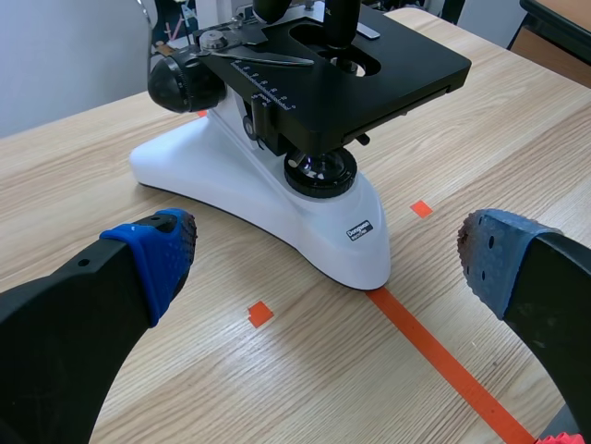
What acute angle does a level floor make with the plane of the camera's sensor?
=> About 38°.
